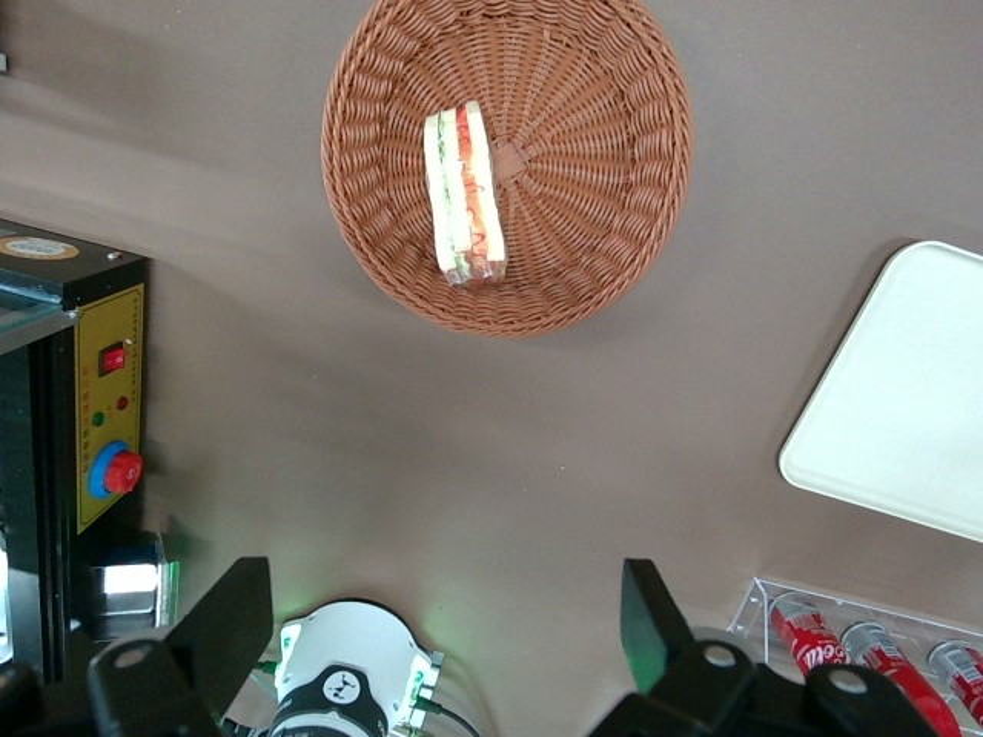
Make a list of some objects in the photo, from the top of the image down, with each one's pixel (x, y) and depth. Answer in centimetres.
- brown wicker basket: [584, 102]; 49.2 cm
- packaged sandwich: [469, 237]; 43.2 cm
- black yellow machine: [72, 310]; 47.2 cm
- white tray: [894, 423]; 59.6 cm
- red soda can: [799, 622]; 64.4 cm
- clear plastic container: [916, 634]; 69.5 cm
- red soda can: [868, 644]; 66.9 cm

